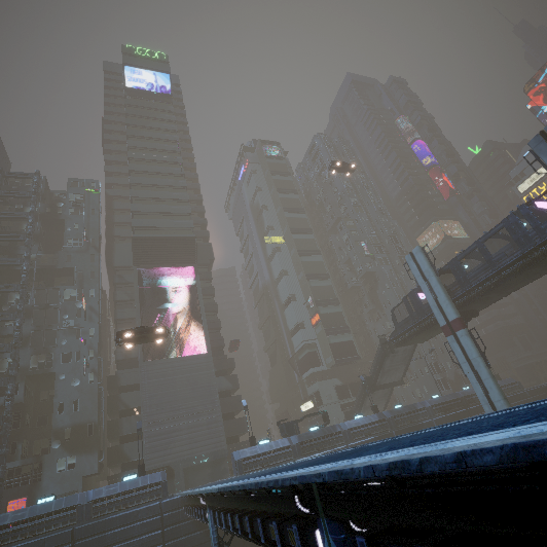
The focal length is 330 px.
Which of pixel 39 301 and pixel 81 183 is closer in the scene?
pixel 39 301

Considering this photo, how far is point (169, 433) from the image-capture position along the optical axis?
127ft

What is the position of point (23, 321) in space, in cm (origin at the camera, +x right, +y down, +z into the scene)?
(-3051, 589, 4058)

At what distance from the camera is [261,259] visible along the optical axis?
7893 cm

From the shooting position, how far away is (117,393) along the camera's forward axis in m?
45.0

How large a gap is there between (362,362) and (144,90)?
68.1m

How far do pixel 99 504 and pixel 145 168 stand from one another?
4796 centimetres

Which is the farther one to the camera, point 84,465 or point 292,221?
point 292,221

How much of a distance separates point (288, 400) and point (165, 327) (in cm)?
4793

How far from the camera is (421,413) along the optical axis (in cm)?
3852

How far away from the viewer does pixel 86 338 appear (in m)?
43.0

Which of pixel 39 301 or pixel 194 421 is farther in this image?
pixel 39 301

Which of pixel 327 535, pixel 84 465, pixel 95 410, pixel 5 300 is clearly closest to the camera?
pixel 327 535

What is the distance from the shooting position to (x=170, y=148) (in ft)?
200

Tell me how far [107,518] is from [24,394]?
70.5 ft

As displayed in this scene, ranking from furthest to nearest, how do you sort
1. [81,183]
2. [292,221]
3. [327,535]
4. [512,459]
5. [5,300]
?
1. [292,221]
2. [81,183]
3. [5,300]
4. [327,535]
5. [512,459]

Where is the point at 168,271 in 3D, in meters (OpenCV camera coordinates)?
(-21.76, -0.21, 68.52)

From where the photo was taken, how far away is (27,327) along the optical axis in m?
41.6

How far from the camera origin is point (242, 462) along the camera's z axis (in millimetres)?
29723

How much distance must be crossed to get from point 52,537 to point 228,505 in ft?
69.1

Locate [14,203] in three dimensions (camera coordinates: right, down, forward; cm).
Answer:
(-3872, -1047, 5036)

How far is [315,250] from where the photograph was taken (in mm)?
70619

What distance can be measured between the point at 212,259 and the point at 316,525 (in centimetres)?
5340
